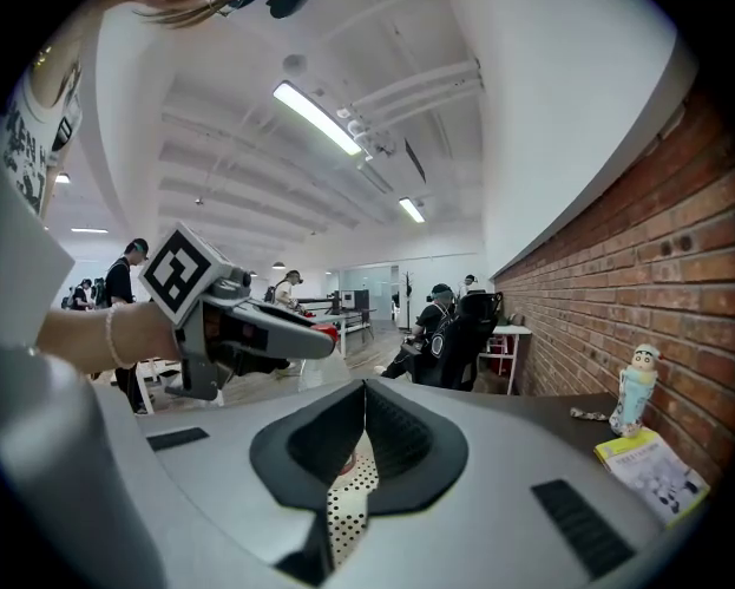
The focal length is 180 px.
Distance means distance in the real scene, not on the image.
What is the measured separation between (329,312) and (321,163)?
12.227ft

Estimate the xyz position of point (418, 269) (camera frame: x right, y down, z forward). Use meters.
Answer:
(1.473, -0.717, 5.017)

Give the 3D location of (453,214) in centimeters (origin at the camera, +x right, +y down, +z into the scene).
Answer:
(238.2, -220.9, 438.1)

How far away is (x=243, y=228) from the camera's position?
470.4 cm

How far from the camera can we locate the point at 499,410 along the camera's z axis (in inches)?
15.74

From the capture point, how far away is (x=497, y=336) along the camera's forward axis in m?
1.845

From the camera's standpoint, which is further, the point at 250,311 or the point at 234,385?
the point at 234,385

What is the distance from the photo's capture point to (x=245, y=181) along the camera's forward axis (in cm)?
286.4

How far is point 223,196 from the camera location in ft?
10.606

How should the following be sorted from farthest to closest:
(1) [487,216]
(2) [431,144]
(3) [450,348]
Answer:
(1) [487,216] > (2) [431,144] > (3) [450,348]

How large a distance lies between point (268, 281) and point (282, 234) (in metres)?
1.707

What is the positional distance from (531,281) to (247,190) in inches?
208.36

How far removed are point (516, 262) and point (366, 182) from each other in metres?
3.237

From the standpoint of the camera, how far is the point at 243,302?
0.534 feet

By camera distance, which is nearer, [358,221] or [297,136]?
[297,136]

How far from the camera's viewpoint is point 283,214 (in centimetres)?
458.6

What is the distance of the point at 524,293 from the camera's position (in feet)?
4.935

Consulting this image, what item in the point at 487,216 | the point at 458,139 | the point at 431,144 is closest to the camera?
the point at 458,139

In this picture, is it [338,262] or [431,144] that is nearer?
[431,144]

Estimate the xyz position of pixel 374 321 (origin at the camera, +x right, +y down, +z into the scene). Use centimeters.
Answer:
(21.9, 83.7, 542.1)

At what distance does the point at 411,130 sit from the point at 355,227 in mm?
4059

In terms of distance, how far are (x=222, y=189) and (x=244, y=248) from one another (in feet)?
9.164

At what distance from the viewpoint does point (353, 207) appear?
4.602 meters
